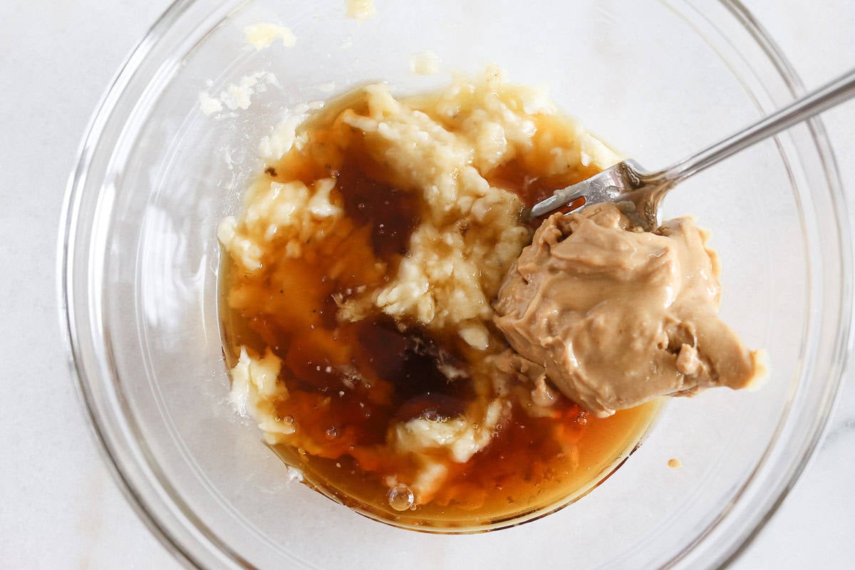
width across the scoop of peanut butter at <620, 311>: 64mm
